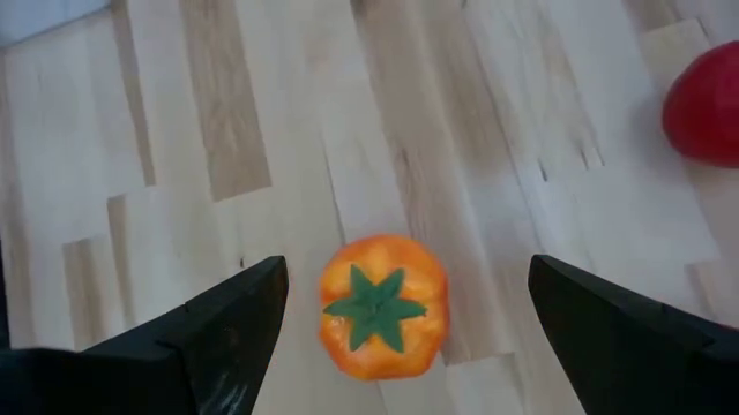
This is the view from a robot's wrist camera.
[INFO] the orange tomato vertical displacement from TCP boresight, wrist camera: Down 6 cm.
[INFO] fingertip plane to the orange tomato: 6 cm.
